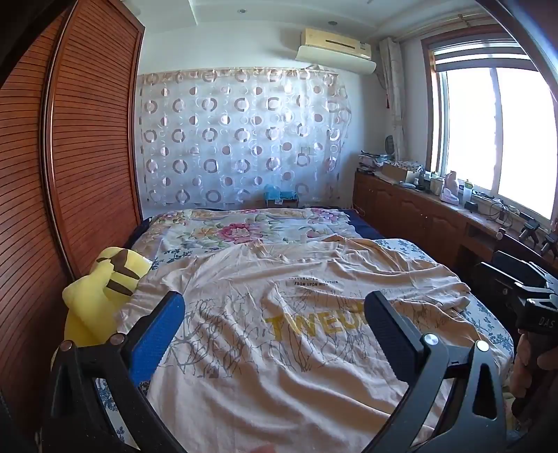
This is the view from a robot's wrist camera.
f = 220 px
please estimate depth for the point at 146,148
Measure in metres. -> 1.74 m.
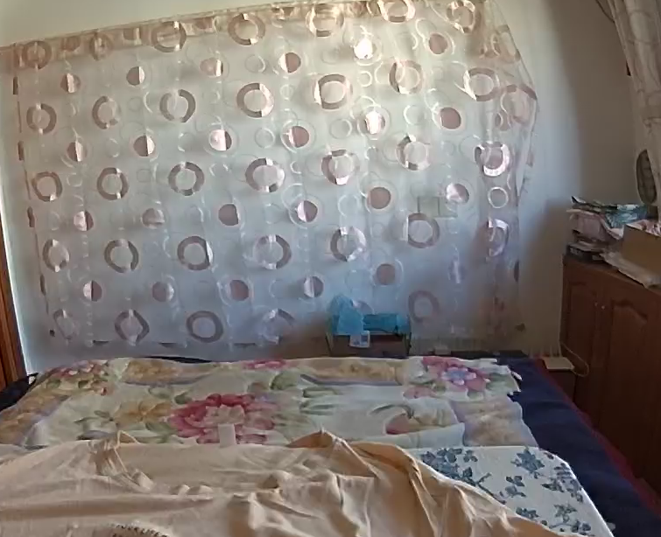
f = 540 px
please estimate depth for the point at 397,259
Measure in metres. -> 2.20 m.
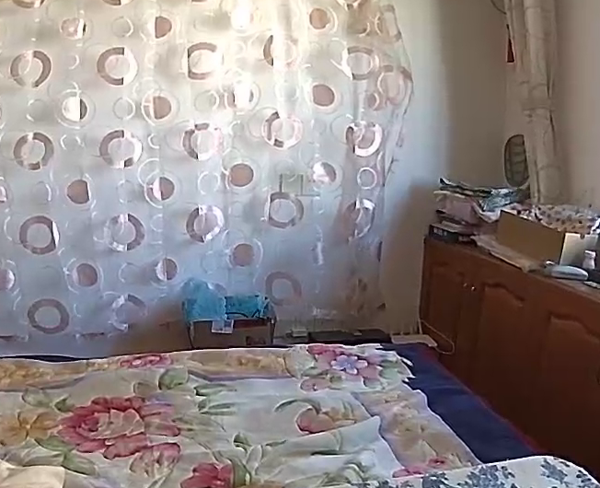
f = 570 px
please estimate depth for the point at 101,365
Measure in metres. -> 1.33 m.
